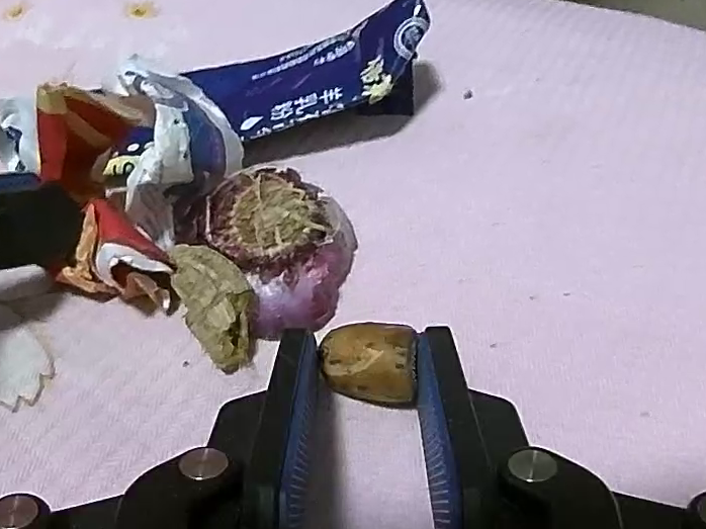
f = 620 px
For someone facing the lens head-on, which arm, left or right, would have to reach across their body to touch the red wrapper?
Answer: left
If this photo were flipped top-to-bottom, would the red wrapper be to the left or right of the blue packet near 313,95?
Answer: left
